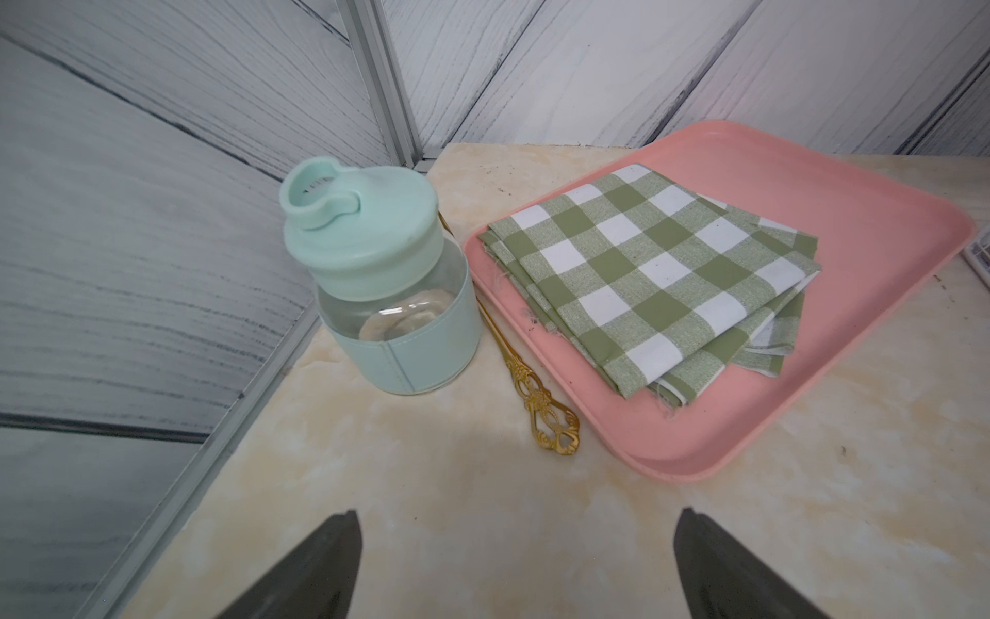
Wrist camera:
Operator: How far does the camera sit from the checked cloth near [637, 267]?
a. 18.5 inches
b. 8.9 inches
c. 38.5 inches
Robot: b.
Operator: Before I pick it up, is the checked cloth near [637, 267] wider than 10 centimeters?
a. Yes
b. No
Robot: a.
